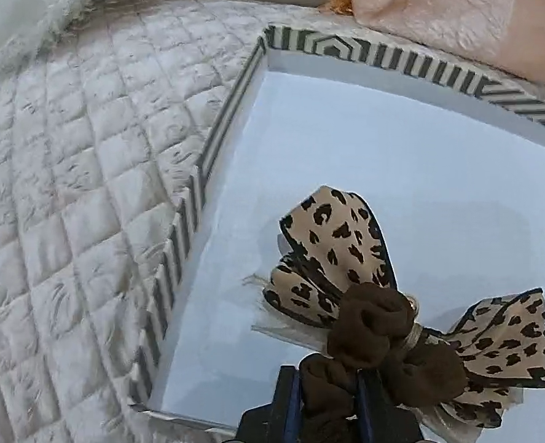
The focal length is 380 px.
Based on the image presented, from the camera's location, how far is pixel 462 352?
13.5 cm

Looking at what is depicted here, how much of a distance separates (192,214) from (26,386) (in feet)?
0.377

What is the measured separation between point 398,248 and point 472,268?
0.138 ft

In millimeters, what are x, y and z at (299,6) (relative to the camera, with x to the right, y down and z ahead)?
(20, -226, 351)

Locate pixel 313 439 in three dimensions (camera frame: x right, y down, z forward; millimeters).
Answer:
(11, 67, 103)

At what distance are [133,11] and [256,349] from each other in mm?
353

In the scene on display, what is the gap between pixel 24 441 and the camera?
0.126 m

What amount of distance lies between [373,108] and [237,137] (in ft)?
0.299

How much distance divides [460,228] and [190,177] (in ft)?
0.460

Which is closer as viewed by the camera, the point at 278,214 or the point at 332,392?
the point at 332,392

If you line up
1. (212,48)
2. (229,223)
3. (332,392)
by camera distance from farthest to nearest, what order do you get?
1. (212,48)
2. (229,223)
3. (332,392)

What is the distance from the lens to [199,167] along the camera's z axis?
0.529 feet

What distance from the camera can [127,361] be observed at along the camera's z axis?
15.1 centimetres

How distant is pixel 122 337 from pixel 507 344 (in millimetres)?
172

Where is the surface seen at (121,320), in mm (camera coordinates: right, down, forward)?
(-71, 43, 162)

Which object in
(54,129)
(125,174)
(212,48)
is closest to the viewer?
(125,174)

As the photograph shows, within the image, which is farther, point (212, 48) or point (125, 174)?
point (212, 48)

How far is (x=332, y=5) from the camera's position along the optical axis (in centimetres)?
32.9

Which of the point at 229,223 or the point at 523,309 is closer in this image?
the point at 523,309

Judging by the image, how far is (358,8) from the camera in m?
0.309

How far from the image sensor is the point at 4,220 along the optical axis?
0.191m

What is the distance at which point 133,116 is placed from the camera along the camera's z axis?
23.6cm

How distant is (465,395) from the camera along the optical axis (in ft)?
0.420
